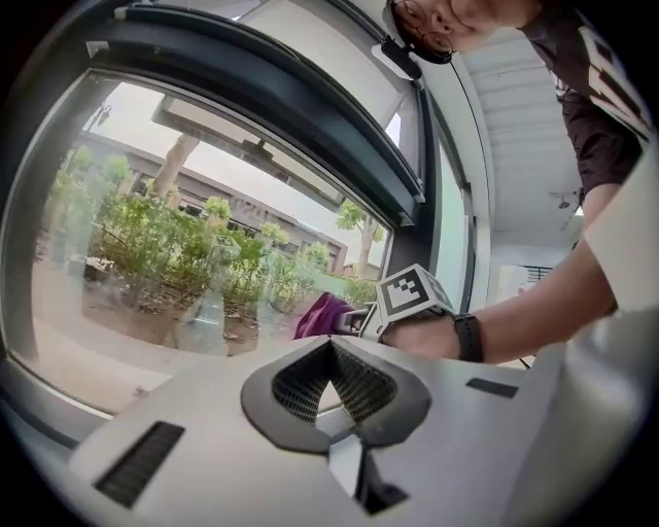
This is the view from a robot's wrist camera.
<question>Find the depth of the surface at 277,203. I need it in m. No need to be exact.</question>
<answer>0.27 m</answer>
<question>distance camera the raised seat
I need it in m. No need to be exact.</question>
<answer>no raised seat in view</answer>
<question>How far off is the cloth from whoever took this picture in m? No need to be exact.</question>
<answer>0.27 m</answer>
